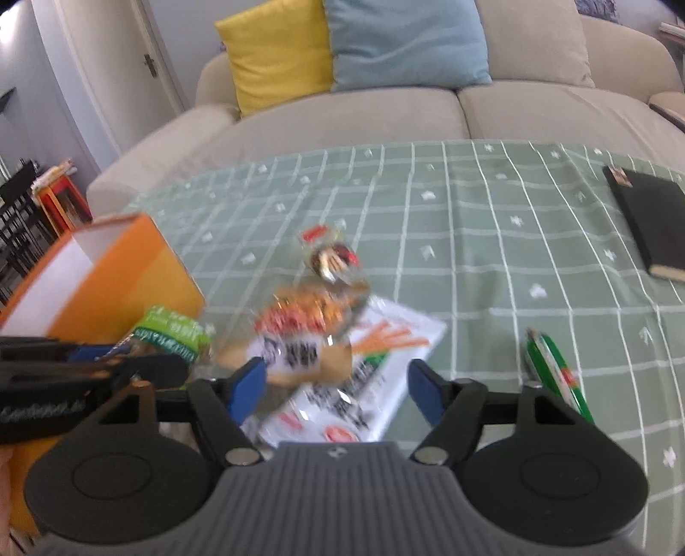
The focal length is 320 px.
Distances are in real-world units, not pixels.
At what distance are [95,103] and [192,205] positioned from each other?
7.202ft

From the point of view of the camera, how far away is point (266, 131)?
675 mm

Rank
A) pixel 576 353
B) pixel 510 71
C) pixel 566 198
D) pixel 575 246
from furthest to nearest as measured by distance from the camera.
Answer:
pixel 510 71
pixel 566 198
pixel 575 246
pixel 576 353

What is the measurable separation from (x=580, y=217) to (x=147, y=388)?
0.376m

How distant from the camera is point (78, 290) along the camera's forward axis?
178 millimetres

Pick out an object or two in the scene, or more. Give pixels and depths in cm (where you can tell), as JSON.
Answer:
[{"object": "red tag", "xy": [314, 233]}, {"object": "black notebook", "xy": [650, 222]}, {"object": "green sausage stick", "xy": [557, 376], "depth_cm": 15.4}]

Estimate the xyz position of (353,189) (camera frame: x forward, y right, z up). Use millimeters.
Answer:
(400, 20, 127)

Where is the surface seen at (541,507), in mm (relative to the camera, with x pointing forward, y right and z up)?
(37, 35, -37)

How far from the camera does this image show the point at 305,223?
36.8cm

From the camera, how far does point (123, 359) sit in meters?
0.117

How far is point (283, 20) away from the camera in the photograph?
28.50 inches

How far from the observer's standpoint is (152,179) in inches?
28.21

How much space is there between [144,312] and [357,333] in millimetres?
180

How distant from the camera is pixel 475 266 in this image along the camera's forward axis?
0.258 metres

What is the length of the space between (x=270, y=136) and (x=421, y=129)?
1.077ft

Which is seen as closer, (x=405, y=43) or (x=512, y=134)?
(x=512, y=134)

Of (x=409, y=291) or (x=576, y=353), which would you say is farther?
(x=409, y=291)

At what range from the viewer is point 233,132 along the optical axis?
2.571ft
